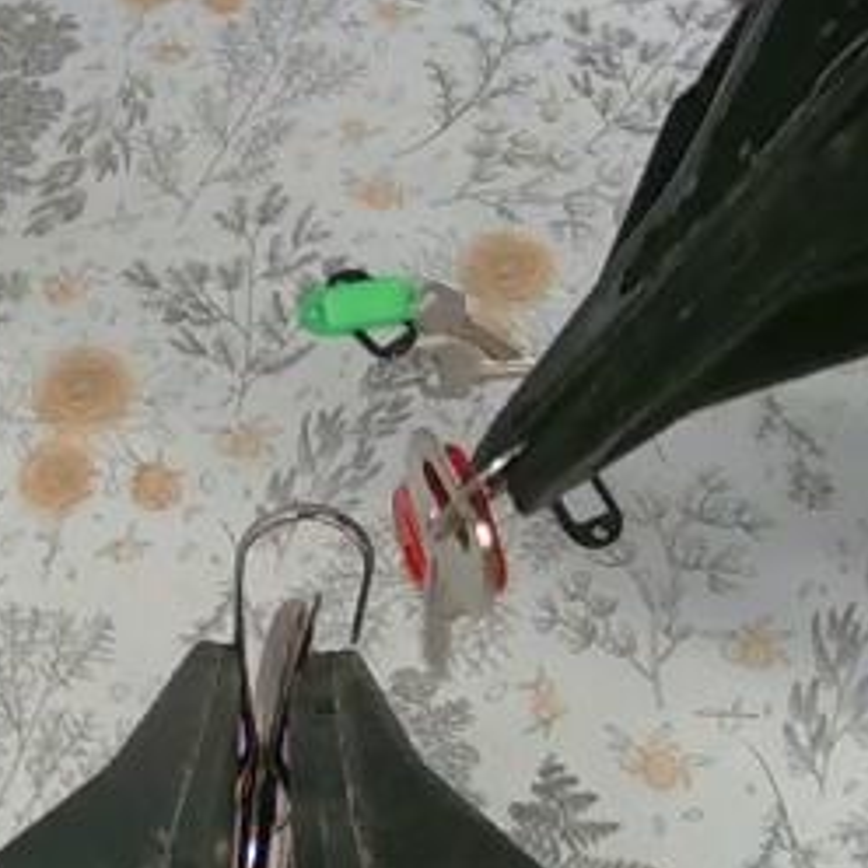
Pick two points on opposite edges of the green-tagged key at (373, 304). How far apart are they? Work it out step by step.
True span ~ 5.0 cm
Endpoints: (298, 312), (420, 300)
Apparent span = sqrt((420 - 298)**2 + (312 - 300)**2) = 123 px
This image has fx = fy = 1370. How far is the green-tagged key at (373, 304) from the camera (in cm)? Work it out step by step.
Distance from the camera = focal length * true span / apparent span = 1370 * 5.0 / 123 = 55.7 cm
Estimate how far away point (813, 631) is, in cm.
48.3
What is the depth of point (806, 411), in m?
0.530
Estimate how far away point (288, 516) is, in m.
0.505
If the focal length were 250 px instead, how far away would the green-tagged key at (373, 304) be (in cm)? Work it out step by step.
Distance from the camera = focal length * true span / apparent span = 250 * 5.0 / 123 = 10.2 cm
